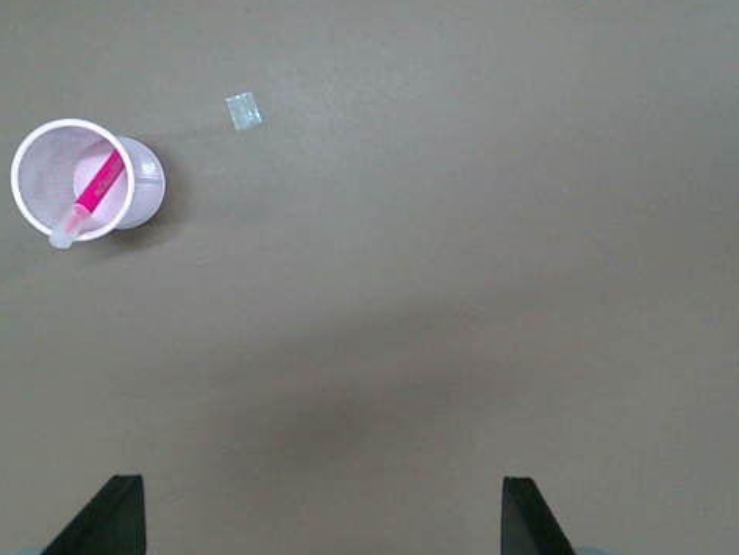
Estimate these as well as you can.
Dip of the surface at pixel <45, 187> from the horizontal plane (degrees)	86
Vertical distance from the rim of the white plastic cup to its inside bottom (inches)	3
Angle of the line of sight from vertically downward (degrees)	9
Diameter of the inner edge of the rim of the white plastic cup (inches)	3
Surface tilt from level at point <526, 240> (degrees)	0
